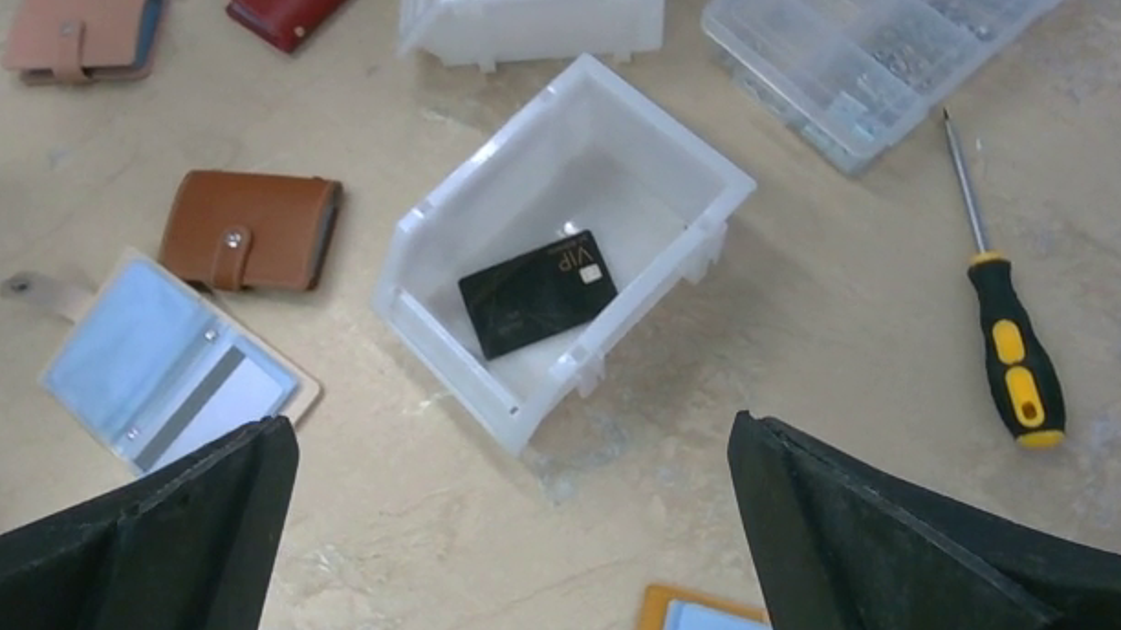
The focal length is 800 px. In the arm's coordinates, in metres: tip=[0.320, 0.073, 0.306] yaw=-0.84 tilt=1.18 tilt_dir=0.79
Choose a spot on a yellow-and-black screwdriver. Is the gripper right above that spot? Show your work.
Yellow-and-black screwdriver: at (1024, 381)
Going straight down, the gripper lands at: (594, 506)
Gap right in the picture ≈ 0.217 m
Gap up in the picture ≈ 0.055 m
Picture right, in the arm's axes = (cos(yaw), sin(yaw)) = (cos(-0.84), sin(-0.84)) = (0.667, -0.745)
Picture up, in the arm's axes = (-sin(yaw), cos(yaw)) = (0.745, 0.667)
Move = gap right × picture right + gap up × picture up = 0.217 × (0.667, -0.745) + 0.055 × (0.745, 0.667) = (0.186, -0.125) m
Goal = tip + move = (0.320, 0.073) + (0.186, -0.125) = (0.506, -0.052) m
Length of the move = √(0.186² + (-0.125)²) = 0.224 m
Lined up (within 0.02 m)? 0.224 ≥ 0.02, so no
